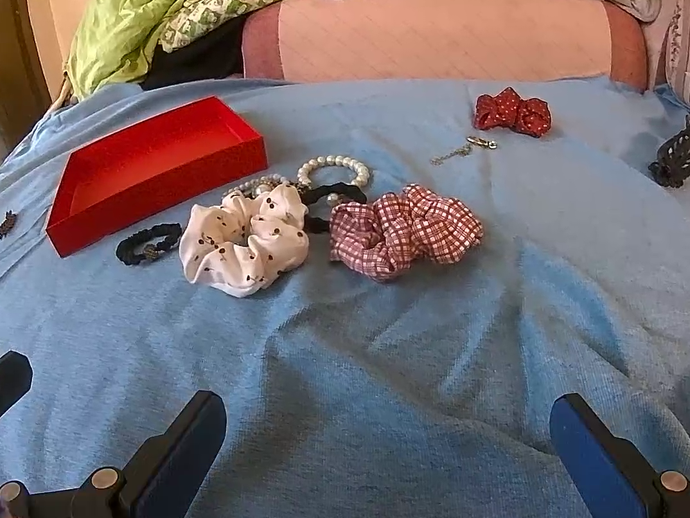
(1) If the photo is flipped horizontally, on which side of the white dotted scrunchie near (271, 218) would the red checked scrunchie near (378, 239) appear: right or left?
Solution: left
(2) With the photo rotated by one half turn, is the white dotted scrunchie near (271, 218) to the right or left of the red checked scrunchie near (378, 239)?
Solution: right
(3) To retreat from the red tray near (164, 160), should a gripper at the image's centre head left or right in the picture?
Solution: right
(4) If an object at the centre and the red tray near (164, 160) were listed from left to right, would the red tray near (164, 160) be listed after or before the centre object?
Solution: before
